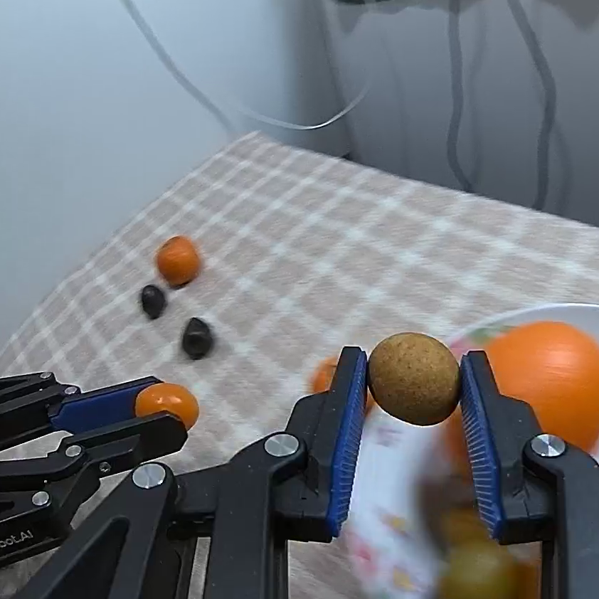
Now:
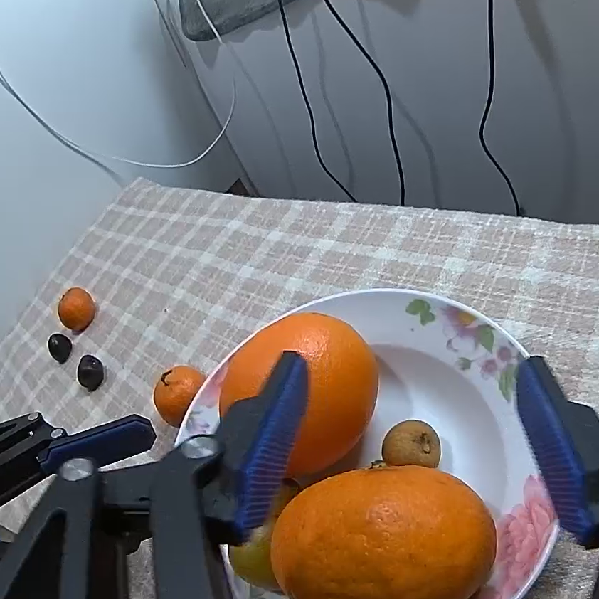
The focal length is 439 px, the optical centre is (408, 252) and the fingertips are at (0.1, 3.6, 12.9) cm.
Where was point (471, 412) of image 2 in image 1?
out of view
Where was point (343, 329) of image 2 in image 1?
[590, 344]
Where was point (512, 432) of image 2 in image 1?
out of view
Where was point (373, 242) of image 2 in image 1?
[555, 252]
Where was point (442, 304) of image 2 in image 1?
out of view
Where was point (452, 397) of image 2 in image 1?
out of view
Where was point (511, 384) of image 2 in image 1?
out of view
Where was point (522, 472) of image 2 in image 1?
out of view
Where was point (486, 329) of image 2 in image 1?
out of view
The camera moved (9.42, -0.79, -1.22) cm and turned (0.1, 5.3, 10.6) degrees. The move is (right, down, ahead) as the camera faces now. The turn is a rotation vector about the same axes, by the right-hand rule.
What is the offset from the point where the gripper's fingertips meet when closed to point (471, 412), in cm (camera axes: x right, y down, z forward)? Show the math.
Same point in image 1: out of view, so can't triangulate
Estimated depth: about 18.2 cm
Right of the camera: about 2.7 cm
Down from the camera: about 7.0 cm
Offset = (right, down, depth) - fingertips = (2.7, 7.0, 18.2) - (0.1, 3.6, 12.9) = (2.6, 3.4, 5.3) cm
Between the fingers? no
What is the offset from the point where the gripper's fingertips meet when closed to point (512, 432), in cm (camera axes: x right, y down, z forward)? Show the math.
Same point in image 1: out of view, so can't triangulate
Estimated depth: about 16.3 cm
Right of the camera: about 4.2 cm
Down from the camera: about 7.3 cm
Offset = (right, down, depth) - fingertips = (4.2, 7.3, 16.3) - (0.1, 3.6, 12.9) = (4.1, 3.7, 3.4) cm
Between the fingers? no
